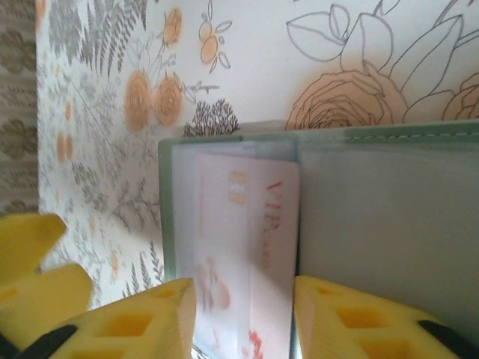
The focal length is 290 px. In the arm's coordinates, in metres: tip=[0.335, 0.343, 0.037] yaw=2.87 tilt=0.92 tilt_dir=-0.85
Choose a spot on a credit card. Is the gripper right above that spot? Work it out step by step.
Credit card: at (247, 239)
Where the gripper would land: (271, 281)
Gap right in the image ≈ -0.011 m
Gap up in the image ≈ 0.013 m
Image right, in the arm's axes = (cos(yaw), sin(yaw)) = (cos(2.87), sin(2.87)) = (-0.963, 0.268)
Image up, in the arm's axes = (-sin(yaw), cos(yaw)) = (-0.268, -0.963)
Move = gap right × image right + gap up × image up = -0.011 × (-0.963, 0.268) + 0.013 × (-0.268, -0.963) = (0.007, -0.015) m
Target = tip + move = (0.335, 0.343) + (0.007, -0.015) = (0.342, 0.328) m
Distance to move = √(0.007² + (-0.015)²) = 0.017 m
Lined up (within 0.02 m)? 0.017 < 0.02, so yes
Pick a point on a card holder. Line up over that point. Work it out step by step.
Card holder: at (382, 217)
Where the gripper would land: (271, 281)
Gap right in the image ≈ 0.037 m
Gap up in the image ≈ 0.025 m
Image right, in the arm's axes = (cos(yaw), sin(yaw)) = (cos(2.87), sin(2.87)) = (-0.963, 0.268)
Image up, in the arm's axes = (-sin(yaw), cos(yaw)) = (-0.268, -0.963)
Move = gap right × image right + gap up × image up = 0.037 × (-0.963, 0.268) + 0.025 × (-0.268, -0.963) = (-0.042, -0.014) m
Target = tip + move = (0.335, 0.343) + (-0.042, -0.014) = (0.293, 0.329) m
Distance to move = √((-0.042)² + (-0.014)²) = 0.044 m
Already lined up (within 0.02 m)? 0.044 ≥ 0.02, so no
